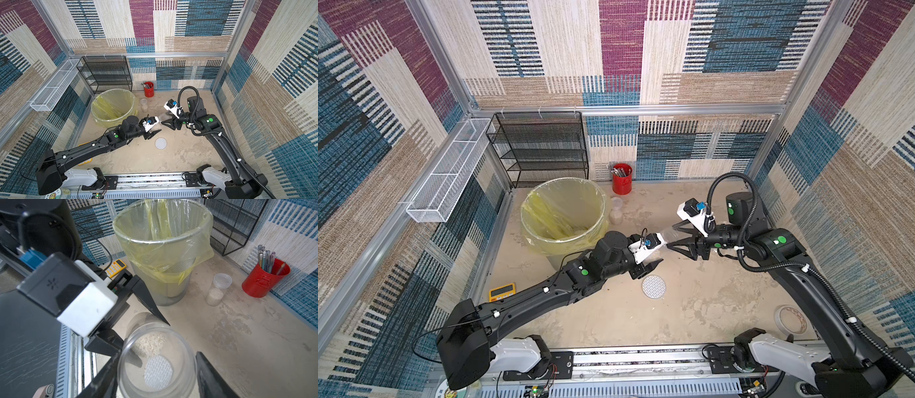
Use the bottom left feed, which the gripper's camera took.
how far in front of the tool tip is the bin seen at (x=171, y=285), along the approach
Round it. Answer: Roughly 0.28 metres ahead of the tips.
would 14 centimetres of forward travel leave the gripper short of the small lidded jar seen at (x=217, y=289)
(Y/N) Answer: Y
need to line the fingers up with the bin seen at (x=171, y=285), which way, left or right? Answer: Right.
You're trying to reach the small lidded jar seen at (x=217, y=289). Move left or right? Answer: Right.
